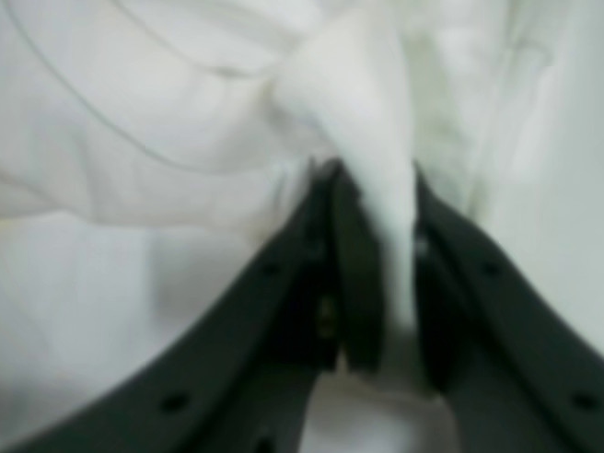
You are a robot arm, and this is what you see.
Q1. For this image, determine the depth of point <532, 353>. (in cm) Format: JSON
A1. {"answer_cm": 6.2}

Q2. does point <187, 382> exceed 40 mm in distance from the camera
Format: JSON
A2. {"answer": true}

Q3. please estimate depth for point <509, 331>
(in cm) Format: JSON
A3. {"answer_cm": 6.6}

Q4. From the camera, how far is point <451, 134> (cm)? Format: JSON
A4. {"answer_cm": 12.1}

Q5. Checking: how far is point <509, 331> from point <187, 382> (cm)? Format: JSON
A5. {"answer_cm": 4.2}

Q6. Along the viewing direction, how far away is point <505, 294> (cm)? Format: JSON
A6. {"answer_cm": 7.4}

